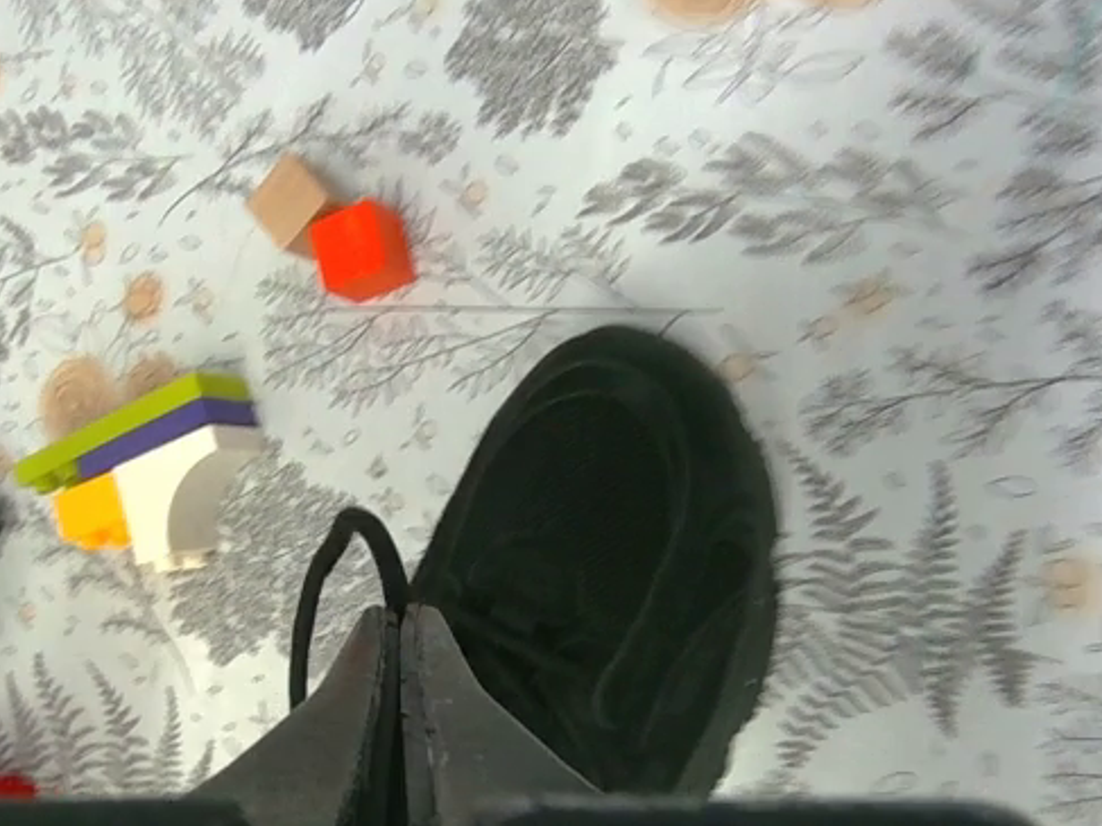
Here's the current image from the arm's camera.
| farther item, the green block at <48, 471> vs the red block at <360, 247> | green block |
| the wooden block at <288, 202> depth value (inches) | 13 |
